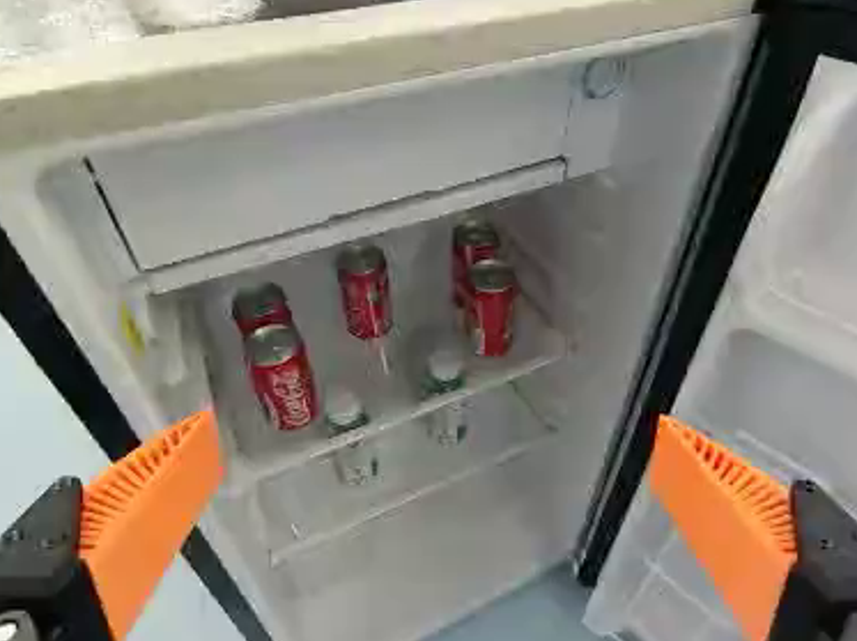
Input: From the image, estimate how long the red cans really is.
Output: It measures roughly 11.1 centimetres.
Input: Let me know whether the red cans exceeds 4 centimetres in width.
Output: Yes
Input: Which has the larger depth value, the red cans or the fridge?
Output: The more distant is the red cans.
